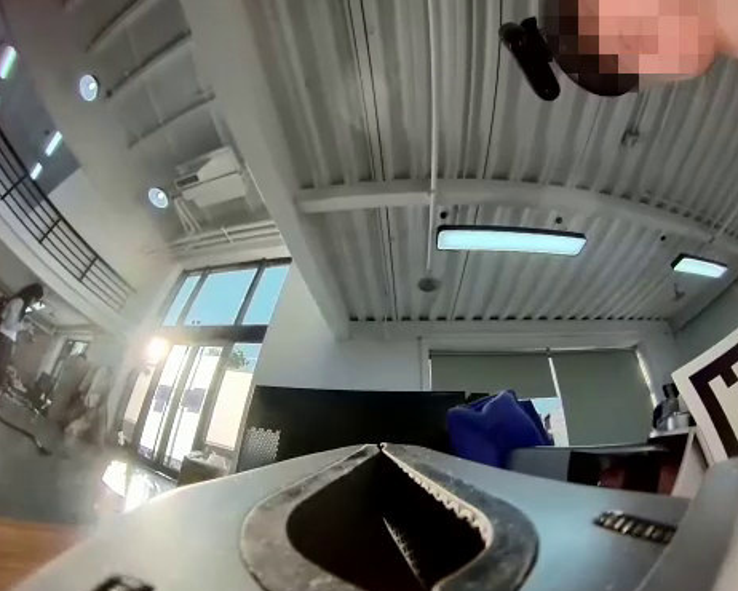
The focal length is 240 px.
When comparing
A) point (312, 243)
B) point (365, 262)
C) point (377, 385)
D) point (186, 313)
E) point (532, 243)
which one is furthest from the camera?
point (186, 313)

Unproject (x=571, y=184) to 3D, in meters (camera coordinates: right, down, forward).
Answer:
(1.622, -0.965, 1.566)

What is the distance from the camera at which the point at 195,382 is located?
3.696 m

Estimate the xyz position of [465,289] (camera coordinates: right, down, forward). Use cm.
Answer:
(114.0, -8.2, 275.1)

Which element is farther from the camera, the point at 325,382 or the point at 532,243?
the point at 325,382

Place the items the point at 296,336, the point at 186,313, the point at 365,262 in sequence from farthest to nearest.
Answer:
the point at 186,313 > the point at 296,336 > the point at 365,262

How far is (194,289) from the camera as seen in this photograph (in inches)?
207.96

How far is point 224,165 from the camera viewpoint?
13.857 ft

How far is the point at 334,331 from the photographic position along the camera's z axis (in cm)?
323.3

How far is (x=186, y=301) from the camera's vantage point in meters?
5.146

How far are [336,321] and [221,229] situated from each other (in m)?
4.064

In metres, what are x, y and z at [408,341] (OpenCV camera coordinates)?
(0.542, 0.627, 3.275)

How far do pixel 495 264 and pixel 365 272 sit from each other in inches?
55.39

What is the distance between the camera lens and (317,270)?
2.313 metres

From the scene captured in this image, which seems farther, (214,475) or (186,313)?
(186,313)

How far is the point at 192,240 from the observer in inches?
208.36

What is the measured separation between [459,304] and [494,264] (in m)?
0.752

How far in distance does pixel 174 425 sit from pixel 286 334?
8.867 ft

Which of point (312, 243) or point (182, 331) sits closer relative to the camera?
point (312, 243)

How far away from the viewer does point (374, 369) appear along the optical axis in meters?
3.078

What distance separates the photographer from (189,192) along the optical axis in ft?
15.156

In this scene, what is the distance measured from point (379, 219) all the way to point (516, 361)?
279.7 cm

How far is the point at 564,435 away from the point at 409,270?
307.6 centimetres
